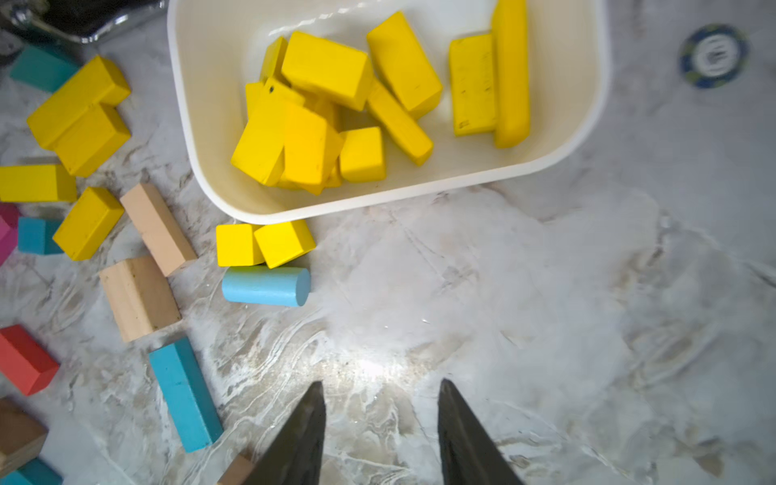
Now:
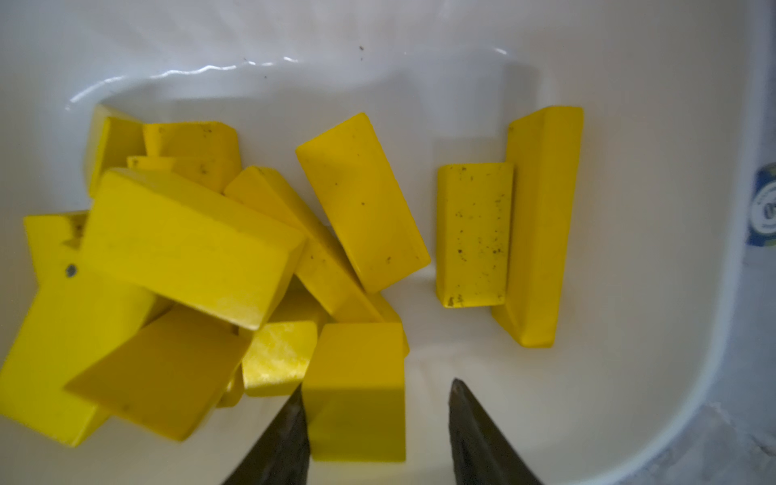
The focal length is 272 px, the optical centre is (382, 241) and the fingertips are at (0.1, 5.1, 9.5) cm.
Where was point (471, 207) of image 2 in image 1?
[468, 63]
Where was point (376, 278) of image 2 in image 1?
[411, 99]
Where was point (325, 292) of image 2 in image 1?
[383, 109]
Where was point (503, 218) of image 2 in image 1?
[489, 67]
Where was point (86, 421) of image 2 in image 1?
[273, 163]
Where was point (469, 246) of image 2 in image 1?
[469, 87]
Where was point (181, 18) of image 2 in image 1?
out of view
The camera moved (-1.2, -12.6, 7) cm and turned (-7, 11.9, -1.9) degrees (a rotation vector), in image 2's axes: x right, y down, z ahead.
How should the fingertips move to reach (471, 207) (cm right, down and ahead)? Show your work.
In image 1: (468, 63)
Lens distortion: small, but non-square pixels can throw off triangulation
Depth by eye ≈ 11.7 cm
Right of the camera ≈ 3.9 cm
Down from the camera ≈ -1.3 cm
From the fingertips = (right, down, depth) - fingertips = (3.9, -1.3, 11.7) - (0.1, 5.1, 9.5) = (3.8, -6.4, 2.2) cm
If I closed now, would that point be between the fingertips? no
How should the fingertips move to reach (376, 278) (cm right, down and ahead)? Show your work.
In image 1: (411, 99)
Lens distortion: small, but non-square pixels can throw off triangulation
Depth by eye ≈ 10.5 cm
Right of the camera = (x - centre x) * depth / focal length = (376 - 382) * 10.5 / 272 = -0.2 cm
Down from the camera = (y - centre y) * depth / focal length = (278 - 241) * 10.5 / 272 = 1.4 cm
From the fingertips = (right, down, depth) - fingertips = (-0.2, 1.4, 10.5) - (0.1, 5.1, 9.5) = (-0.3, -3.7, 1.0) cm
If I closed now, would that point be between the fingertips? no
